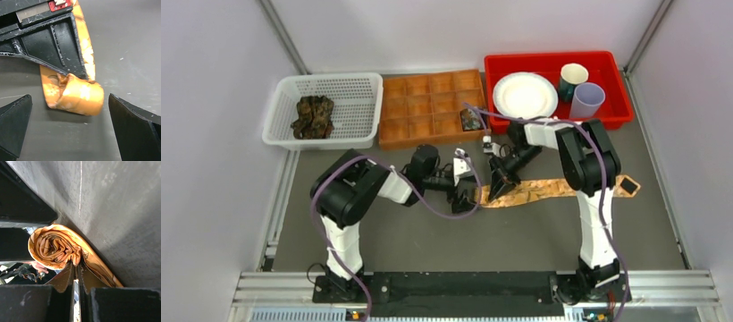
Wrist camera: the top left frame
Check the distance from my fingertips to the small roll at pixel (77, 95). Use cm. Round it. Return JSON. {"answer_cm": 2}
